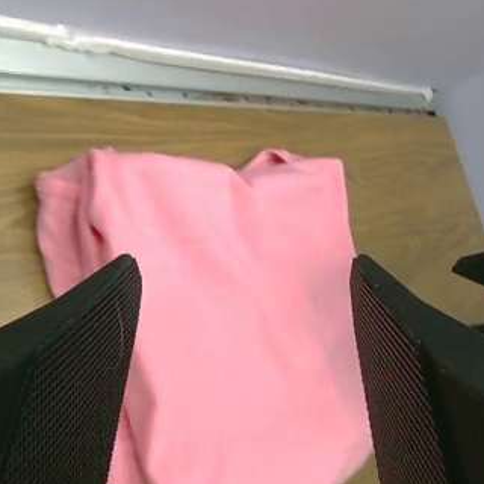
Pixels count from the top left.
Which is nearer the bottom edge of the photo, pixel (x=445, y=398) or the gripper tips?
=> pixel (x=445, y=398)
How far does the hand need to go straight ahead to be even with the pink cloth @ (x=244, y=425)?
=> ~2.4 centimeters
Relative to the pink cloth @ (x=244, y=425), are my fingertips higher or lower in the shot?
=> higher
